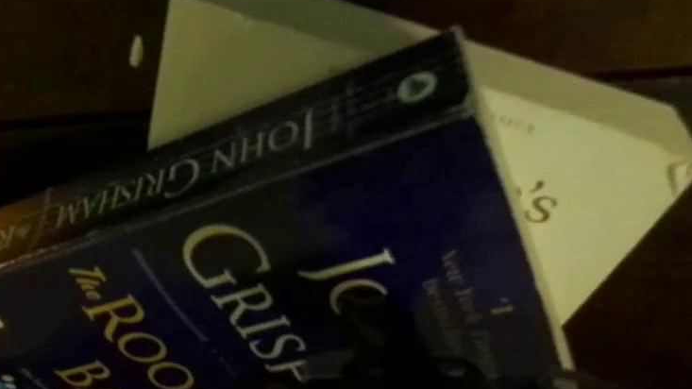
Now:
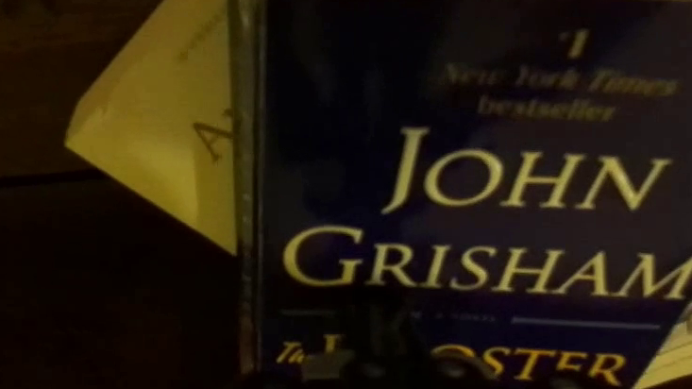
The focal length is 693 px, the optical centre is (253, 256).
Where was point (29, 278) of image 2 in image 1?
out of view
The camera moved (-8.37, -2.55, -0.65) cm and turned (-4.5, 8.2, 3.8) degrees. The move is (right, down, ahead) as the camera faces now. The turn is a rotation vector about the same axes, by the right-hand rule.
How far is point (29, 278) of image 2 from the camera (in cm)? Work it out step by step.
Same point in image 1: out of view, so can't triangulate
Depth ≈ 24.6 cm
